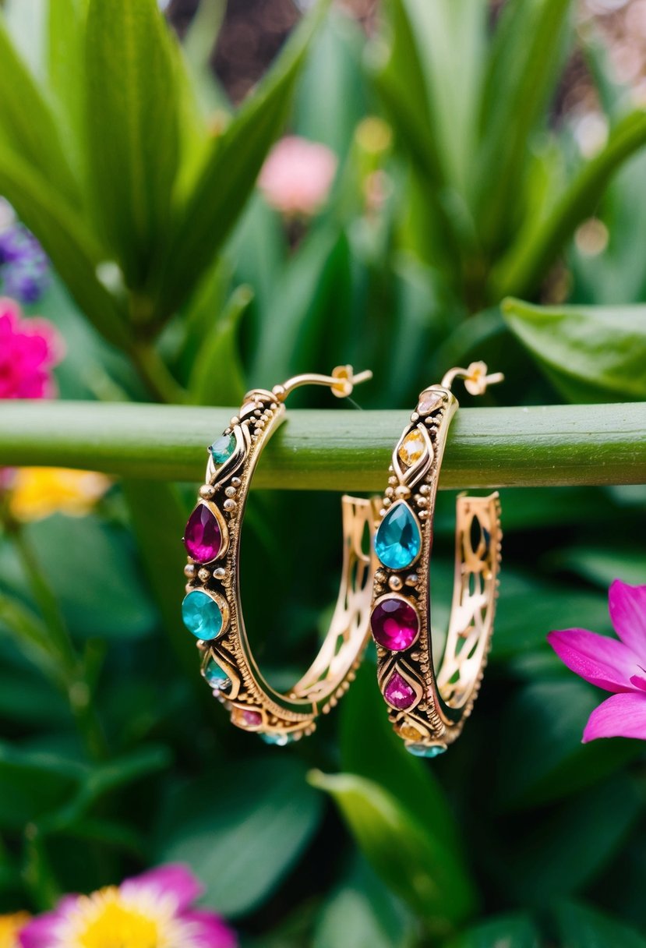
Sanity check: how long is the gold earring hoop @ column 407, row 581 really? Measure in metres. Use a full sentence.
=> The span of the gold earring hoop @ column 407, row 581 along its longest direction is 0.040 m.
I'd like to know the distance between the blue gemstone @ column 398, row 538 and the gold earring hoop @ column 407, row 581. Measure in metres. Use a full sentence.
=> Measured in 3D, the distance from the blue gemstone @ column 398, row 538 to the gold earring hoop @ column 407, row 581 is 0.005 m.
Which is further into the scene, the blue gemstone @ column 398, row 538 or the green leaf @ column 400, row 850? Use a full sentence.
=> Between the blue gemstone @ column 398, row 538 and the green leaf @ column 400, row 850, the greater distance from the camera belongs to the green leaf.
